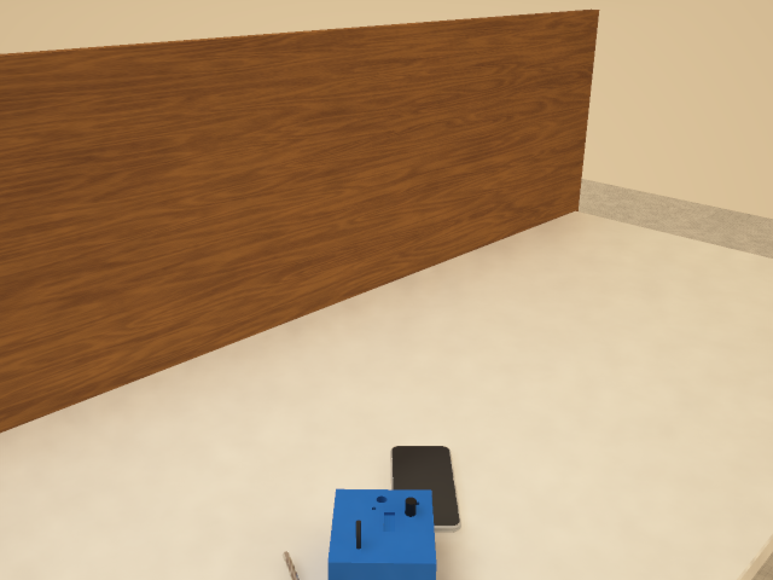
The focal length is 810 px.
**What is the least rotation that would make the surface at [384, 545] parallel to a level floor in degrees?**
0

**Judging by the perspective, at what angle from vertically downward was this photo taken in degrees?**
67

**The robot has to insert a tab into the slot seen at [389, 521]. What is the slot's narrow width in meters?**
0.010

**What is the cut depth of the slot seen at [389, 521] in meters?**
0.003

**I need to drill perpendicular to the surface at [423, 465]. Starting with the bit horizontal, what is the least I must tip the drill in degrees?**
90

